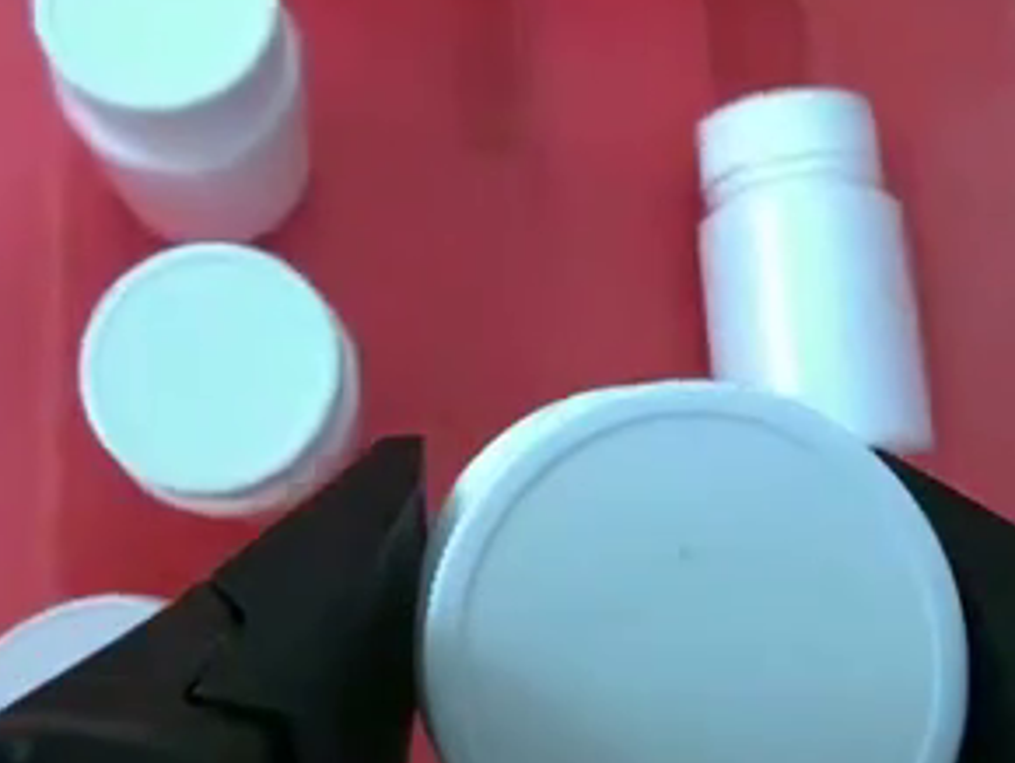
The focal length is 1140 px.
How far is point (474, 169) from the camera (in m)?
0.249
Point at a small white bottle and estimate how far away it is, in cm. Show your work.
Pixel: (806, 264)
Edge pixels: (704, 292), (908, 263)
Span in pixels = sqrt((908 - 704)^2 + (292 - 263)^2) = 206 px
Physical span: about 3.9 cm
Depth = focal length * physical span / span in pixels = 1140 * 3.9 / 206 = 21.6 cm
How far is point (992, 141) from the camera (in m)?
0.209
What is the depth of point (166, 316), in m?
0.161
